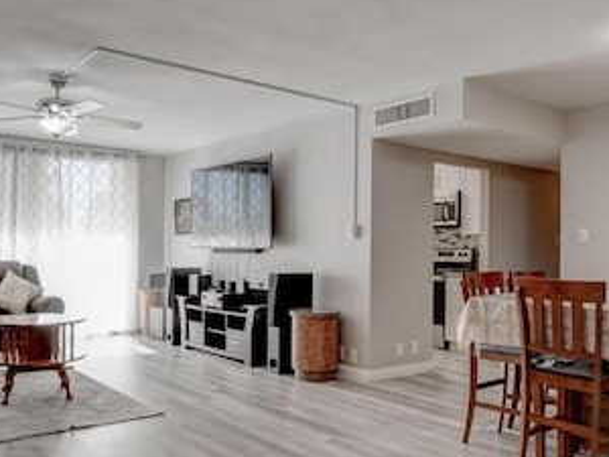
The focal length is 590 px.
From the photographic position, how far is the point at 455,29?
3528 millimetres

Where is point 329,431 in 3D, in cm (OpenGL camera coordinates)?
(16, -133, -382)

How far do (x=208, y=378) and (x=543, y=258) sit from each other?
467 centimetres

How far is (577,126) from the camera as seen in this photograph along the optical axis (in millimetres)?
5427

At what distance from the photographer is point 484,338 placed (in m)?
3.41

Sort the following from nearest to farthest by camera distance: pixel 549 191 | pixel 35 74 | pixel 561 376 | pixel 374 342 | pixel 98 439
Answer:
pixel 561 376 → pixel 98 439 → pixel 35 74 → pixel 374 342 → pixel 549 191

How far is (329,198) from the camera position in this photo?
19.2ft

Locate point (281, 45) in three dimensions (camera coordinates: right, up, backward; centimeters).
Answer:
(-15, 118, -384)

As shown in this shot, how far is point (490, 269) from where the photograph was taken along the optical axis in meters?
6.94

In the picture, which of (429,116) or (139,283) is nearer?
(429,116)

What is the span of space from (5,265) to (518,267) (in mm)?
5986

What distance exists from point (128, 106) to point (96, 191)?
2499 millimetres

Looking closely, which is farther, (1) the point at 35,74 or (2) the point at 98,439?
(1) the point at 35,74

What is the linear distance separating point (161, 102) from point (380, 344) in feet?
9.81

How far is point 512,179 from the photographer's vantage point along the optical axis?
284 inches

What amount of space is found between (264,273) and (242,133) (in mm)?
1648

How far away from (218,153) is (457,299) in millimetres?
3468

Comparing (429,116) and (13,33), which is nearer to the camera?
(13,33)

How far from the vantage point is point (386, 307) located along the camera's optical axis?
18.0ft

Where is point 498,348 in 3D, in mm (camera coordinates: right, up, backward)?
(1128, -701, -3449)

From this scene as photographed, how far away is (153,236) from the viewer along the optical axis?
834cm

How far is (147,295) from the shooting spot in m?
7.81

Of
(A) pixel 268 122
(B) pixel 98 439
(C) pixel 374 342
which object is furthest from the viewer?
(A) pixel 268 122
